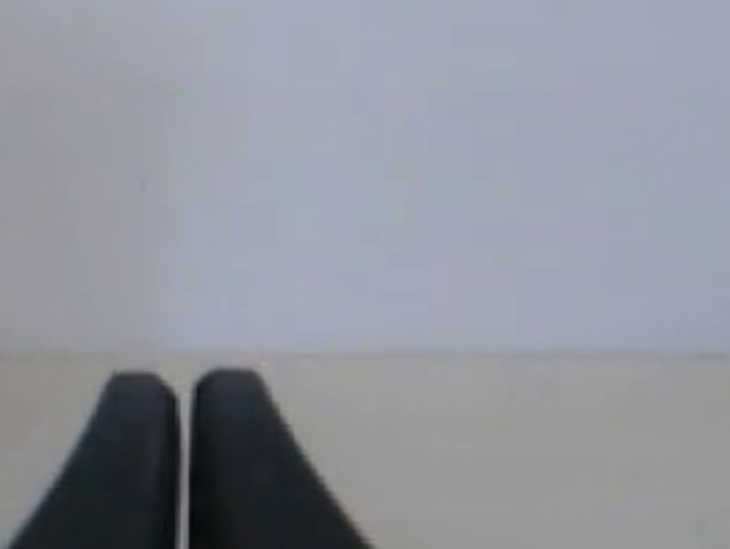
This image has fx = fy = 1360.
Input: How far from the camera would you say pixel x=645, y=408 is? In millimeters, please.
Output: around 720 mm
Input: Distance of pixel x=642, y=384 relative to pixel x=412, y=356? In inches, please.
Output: around 4.6 in
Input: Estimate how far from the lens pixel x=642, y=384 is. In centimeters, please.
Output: around 74.0 cm
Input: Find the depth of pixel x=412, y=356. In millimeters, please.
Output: around 748 mm
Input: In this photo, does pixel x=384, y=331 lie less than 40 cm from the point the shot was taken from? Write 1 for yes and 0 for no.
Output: 0
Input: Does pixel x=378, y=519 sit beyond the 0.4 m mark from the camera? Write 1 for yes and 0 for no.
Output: 1
